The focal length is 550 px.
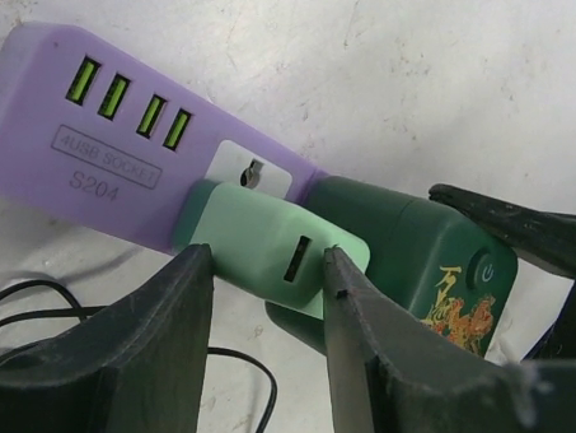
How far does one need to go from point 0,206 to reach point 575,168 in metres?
0.377

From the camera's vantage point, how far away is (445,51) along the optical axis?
0.906ft

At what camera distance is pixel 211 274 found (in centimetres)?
13.6

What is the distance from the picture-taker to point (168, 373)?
0.093m

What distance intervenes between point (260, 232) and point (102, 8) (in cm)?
8.9

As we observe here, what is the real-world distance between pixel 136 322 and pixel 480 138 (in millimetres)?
269

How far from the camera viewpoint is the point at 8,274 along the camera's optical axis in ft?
0.573

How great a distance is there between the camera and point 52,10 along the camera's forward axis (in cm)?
16.1

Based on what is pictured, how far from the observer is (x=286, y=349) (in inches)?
10.33

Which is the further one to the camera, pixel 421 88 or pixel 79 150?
pixel 421 88

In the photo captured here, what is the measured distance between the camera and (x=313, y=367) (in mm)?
277

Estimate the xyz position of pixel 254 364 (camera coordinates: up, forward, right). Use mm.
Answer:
(-67, 251, -15)

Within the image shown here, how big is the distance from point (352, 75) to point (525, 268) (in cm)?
22.5

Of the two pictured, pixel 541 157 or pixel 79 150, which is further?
pixel 541 157

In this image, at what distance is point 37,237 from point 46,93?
0.178 feet

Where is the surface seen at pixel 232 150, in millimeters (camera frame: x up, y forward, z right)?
(22, 180, -18)

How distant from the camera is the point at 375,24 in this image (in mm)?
242

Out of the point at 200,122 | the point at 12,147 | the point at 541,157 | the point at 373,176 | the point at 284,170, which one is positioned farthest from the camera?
the point at 541,157

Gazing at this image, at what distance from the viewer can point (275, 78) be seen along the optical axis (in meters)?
0.217

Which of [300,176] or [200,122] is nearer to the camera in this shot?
[200,122]

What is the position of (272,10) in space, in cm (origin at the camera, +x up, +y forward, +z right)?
(7.9, 20.8, -0.6)

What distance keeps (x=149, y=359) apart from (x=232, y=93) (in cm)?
14.3

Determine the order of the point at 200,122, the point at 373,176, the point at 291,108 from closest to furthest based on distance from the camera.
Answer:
the point at 200,122 → the point at 291,108 → the point at 373,176
